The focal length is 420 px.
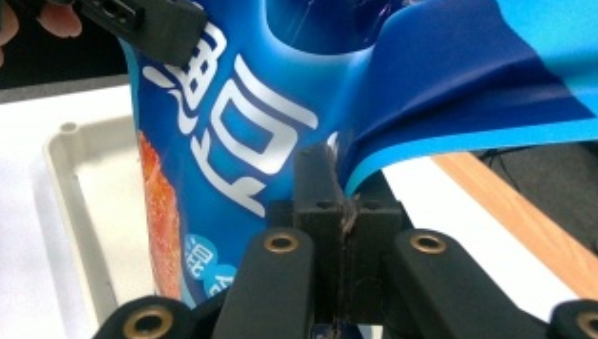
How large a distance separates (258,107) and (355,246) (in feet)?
0.183

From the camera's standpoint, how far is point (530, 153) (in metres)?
1.581

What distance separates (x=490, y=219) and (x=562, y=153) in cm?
147.7

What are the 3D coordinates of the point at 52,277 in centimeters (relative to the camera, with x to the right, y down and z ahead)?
(-17.5, 7.7, 29.0)

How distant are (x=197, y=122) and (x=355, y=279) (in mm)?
79

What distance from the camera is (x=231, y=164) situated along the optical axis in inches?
5.14

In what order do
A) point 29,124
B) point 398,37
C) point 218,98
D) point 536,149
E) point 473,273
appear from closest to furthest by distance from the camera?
point 473,273
point 398,37
point 218,98
point 29,124
point 536,149

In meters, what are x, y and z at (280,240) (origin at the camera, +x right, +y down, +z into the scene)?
(-0.003, 0.012, 0.072)

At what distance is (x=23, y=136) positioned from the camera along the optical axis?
38.1 cm

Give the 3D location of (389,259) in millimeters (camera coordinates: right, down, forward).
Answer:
(16, 16, 76)

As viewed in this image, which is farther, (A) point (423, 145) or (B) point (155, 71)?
(B) point (155, 71)

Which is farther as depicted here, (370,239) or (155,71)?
(155,71)

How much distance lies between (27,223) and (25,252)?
27 mm

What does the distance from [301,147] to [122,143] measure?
1.021ft

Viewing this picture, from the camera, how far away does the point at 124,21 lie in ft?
0.441

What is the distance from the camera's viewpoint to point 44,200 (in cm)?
33.4

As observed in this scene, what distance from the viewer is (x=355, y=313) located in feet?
0.278

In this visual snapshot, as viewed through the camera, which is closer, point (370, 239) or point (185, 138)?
point (370, 239)

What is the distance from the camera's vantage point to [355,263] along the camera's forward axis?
0.269ft

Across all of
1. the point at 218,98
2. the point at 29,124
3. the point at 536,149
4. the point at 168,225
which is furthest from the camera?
the point at 536,149

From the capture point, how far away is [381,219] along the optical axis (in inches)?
3.11

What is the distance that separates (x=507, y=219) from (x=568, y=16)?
0.400 m

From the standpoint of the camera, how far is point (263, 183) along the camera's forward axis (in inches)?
5.02
